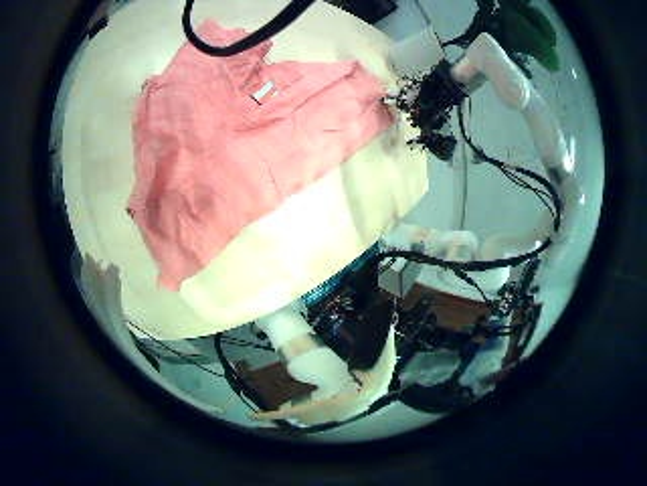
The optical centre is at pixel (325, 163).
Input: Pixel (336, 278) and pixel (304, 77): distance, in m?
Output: Around 0.52 m.
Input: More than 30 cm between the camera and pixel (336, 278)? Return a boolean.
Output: true
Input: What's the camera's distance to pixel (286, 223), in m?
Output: Around 0.26 m.
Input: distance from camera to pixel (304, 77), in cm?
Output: 27 cm or so.
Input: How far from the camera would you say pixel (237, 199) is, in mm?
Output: Estimated at 177 mm.
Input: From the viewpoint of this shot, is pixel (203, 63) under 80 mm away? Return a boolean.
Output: false
